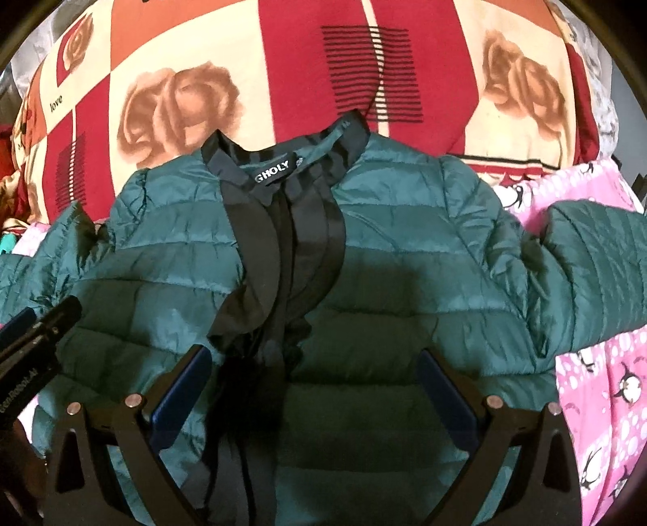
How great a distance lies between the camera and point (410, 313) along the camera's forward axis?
6.13 inches

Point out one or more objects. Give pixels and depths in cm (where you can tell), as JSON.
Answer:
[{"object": "pink penguin blanket", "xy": [598, 404]}, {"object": "rose-print blanket", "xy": [251, 73], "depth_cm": 20.8}]

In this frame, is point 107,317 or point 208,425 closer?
point 208,425

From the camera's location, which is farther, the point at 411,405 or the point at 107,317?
the point at 107,317

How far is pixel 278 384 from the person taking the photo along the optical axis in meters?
0.125

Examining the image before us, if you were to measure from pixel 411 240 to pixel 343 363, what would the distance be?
0.373 ft

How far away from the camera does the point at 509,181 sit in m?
0.231

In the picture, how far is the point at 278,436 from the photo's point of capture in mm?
106

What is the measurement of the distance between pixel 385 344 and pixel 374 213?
117 mm

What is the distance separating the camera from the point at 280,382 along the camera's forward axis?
0.126 meters

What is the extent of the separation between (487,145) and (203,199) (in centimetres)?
34.5

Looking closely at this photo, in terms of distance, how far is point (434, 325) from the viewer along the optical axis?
0.147 metres

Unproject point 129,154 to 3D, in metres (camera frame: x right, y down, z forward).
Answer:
(-0.258, -0.171, 0.247)

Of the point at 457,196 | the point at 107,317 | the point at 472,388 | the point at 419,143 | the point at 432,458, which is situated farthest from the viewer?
the point at 419,143

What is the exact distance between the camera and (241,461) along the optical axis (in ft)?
0.317

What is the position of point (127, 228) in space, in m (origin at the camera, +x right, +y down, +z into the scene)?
(-0.213, -0.055, 0.222)

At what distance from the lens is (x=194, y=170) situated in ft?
0.755

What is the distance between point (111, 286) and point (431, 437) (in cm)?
25.8
